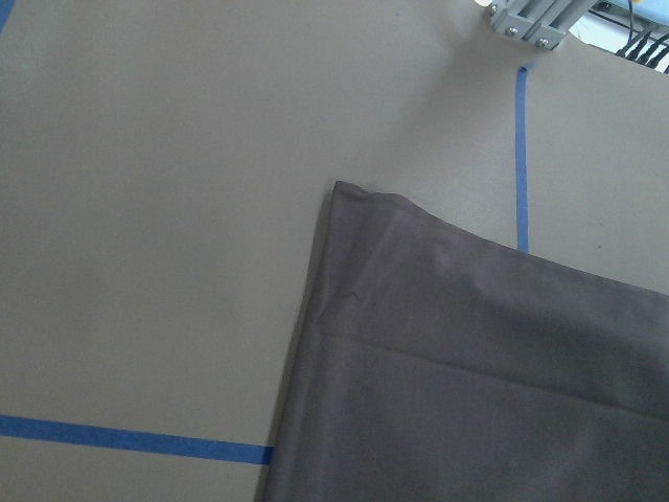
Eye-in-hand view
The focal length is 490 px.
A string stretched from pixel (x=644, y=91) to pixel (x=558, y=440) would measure 35.6 cm.
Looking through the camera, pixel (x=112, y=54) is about 33.7 cm away.
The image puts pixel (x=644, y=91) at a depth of 47.9 cm.
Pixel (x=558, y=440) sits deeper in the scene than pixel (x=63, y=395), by 7.1 cm.
